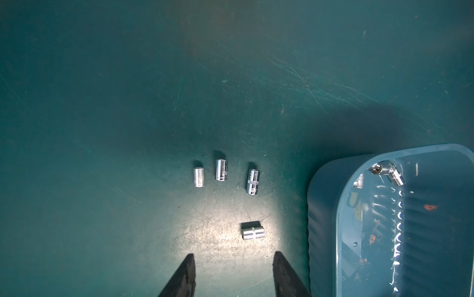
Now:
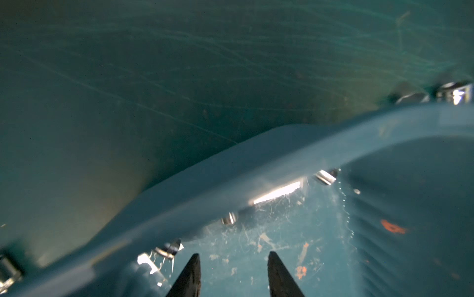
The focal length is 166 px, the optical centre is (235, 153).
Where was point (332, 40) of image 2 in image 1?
[409, 120]
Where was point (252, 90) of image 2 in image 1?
[379, 128]
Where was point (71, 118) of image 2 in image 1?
[318, 114]
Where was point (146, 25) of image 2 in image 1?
[356, 94]
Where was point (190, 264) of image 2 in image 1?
on the gripper
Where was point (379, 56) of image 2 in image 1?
[422, 132]
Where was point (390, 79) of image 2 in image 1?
[425, 142]
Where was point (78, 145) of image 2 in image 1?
[314, 125]
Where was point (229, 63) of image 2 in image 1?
[375, 116]
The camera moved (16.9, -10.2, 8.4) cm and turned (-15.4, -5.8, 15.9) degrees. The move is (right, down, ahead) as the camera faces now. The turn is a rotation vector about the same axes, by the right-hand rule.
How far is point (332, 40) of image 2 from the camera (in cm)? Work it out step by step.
Same point in image 1: (409, 120)
Lens distortion: small, but non-square pixels can throw off triangulation
Depth by eye ≈ 8.0 cm
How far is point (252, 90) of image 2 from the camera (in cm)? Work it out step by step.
Same point in image 1: (379, 128)
Lens distortion: small
Corrected for the turn = (379, 128) rotated by (15.4, 5.8, -15.9) degrees = (410, 21)
Parallax in x = 410 − 252 = 158 px
Pixels from centre = 410 − 235 = 175 px
Depth = (focal length × move right − pixels from centre × move ahead) / parallax = (166 × 16.9 − 175 × 8.4) / 158 = (2805.4 − 1470) / 158 = 1335.4 / 158 = 8.5 cm
